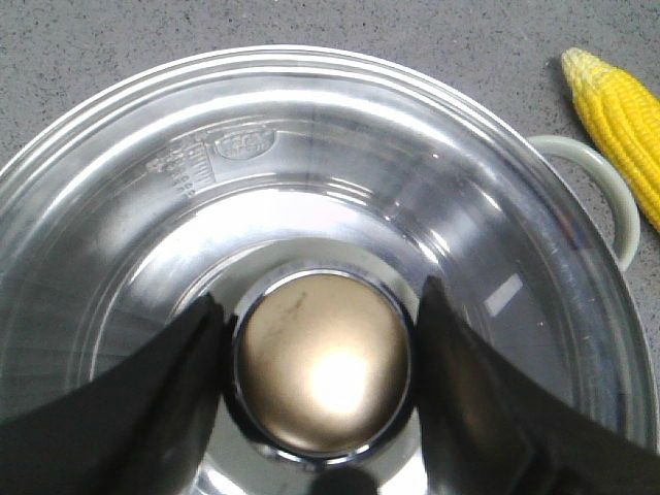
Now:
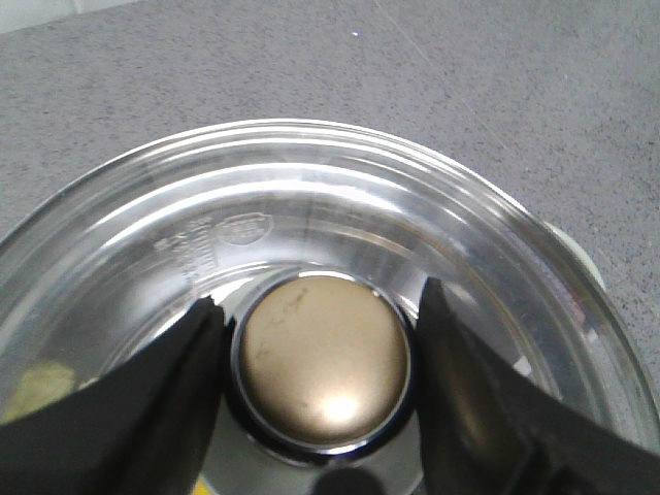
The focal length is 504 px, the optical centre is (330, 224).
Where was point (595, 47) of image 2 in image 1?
out of view
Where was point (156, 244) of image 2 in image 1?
[149, 167]
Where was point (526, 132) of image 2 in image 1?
[550, 19]
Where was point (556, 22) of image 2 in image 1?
out of view
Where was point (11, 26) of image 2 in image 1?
out of view
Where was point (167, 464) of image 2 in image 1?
on the gripper
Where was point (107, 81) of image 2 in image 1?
out of view
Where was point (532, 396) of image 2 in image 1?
on the gripper
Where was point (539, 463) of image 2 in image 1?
on the gripper
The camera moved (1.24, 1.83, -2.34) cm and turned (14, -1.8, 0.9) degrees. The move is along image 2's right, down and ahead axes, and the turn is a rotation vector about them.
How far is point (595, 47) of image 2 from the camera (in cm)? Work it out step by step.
Same point in image 1: out of view, so can't triangulate
Estimated depth ≈ 51.5 cm
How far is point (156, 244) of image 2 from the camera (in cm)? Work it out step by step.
Same point in image 1: (149, 167)
Lens distortion: small
With the camera's turn undone = (149, 167) rotated by (-14, 1.8, -0.9) degrees = (166, 293)
Shift in y = 293 − 244 = 49 px
Pixels from centre = 293 − 224 = 69 px
Depth = (focal length × move down − pixels from centre × move ahead) / shift = (504 × 1.83 − 69 × (-2.34)) / 49 = (922.32 − (-161.46)) / 49 = 1083.78 / 49 = 22.1 cm
